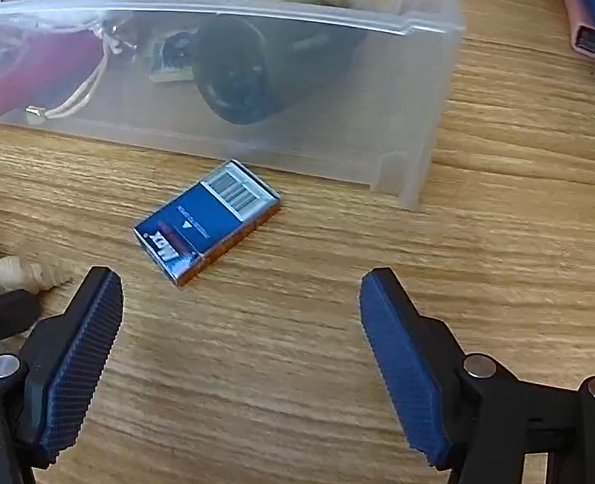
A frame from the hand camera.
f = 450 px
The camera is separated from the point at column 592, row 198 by 16.4 cm.
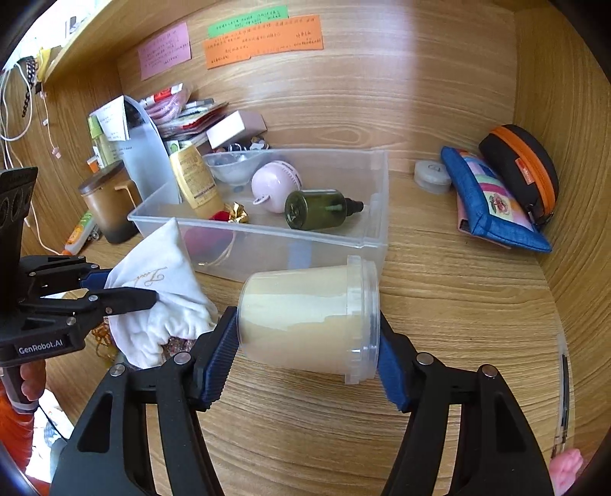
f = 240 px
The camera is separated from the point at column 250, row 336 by 10.3 cm.
